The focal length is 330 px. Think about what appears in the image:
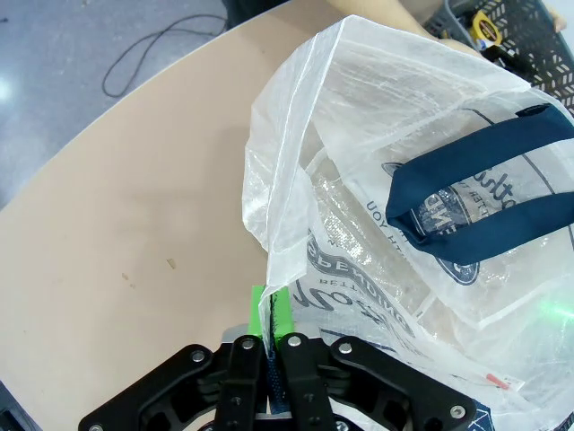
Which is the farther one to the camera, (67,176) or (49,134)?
(49,134)

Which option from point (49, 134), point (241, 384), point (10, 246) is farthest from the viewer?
point (49, 134)

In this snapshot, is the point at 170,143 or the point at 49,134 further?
the point at 49,134

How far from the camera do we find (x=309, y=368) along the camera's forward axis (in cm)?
8.9

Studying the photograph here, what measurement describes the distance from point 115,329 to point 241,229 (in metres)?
0.196

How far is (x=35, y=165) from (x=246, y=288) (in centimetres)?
126.5

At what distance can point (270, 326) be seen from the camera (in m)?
0.119

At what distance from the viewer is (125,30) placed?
1.078 meters

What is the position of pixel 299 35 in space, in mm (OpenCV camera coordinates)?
(15, -218, 342)

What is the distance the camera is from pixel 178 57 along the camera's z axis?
44.12 inches

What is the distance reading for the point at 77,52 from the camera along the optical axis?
1051 millimetres

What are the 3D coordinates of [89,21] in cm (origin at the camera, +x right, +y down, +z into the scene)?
(-86.8, -87.3, 104.6)

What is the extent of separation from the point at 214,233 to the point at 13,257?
27.5 centimetres

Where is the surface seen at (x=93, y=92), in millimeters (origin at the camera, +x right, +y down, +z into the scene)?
(-778, -515, 1079)

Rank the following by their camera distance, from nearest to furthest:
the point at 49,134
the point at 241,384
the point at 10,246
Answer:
the point at 241,384 < the point at 10,246 < the point at 49,134

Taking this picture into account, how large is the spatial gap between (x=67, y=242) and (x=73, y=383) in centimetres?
19.5

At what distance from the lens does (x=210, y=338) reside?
13.88 inches

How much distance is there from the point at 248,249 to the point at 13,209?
12.12 inches

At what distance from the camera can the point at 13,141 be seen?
40.57 inches

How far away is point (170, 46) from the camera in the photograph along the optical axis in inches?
43.80

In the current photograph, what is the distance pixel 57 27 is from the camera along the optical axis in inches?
40.16

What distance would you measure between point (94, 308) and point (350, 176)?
0.323 meters

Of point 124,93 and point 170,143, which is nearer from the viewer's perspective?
point 170,143
